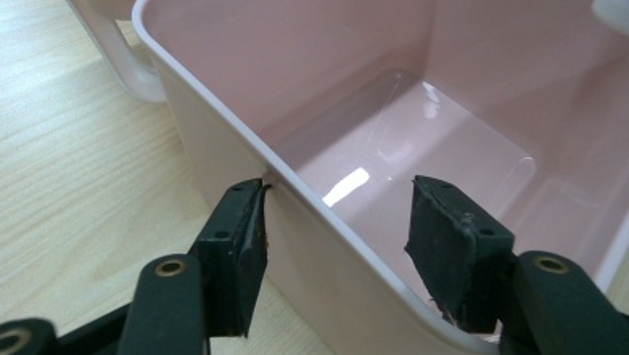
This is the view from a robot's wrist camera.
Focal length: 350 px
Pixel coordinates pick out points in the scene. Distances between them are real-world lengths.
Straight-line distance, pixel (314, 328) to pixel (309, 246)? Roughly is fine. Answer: ~4 in.
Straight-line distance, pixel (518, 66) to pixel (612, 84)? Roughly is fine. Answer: ~2 in.
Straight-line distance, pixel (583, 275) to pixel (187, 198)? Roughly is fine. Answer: ~8 in.
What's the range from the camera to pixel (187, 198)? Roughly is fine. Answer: ~9 in.
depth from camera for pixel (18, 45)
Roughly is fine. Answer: ~11 in.
